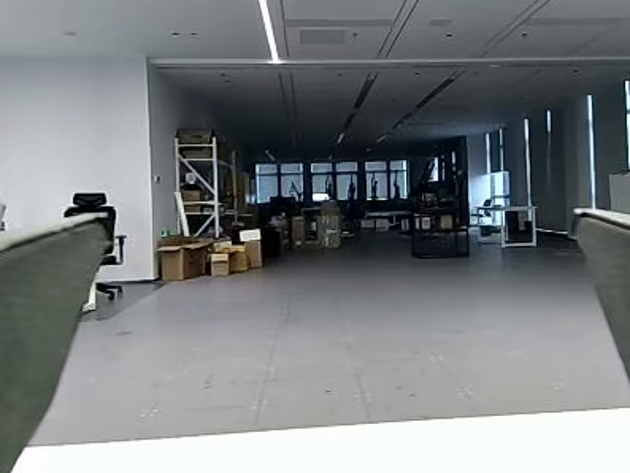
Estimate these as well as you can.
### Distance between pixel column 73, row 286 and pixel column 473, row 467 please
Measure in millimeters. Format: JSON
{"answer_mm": 426}

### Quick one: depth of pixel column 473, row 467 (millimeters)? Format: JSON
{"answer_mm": 420}

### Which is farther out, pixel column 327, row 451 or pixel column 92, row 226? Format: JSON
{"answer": "pixel column 327, row 451"}

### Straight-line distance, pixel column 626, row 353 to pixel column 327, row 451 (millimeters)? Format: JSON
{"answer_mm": 441}

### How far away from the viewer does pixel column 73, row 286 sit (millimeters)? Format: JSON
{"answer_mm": 88}

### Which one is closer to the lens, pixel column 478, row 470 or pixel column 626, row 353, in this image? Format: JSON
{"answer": "pixel column 626, row 353"}

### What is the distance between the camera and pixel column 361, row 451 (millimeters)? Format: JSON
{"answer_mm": 465}

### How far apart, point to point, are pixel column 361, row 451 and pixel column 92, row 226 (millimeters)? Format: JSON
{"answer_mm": 435}

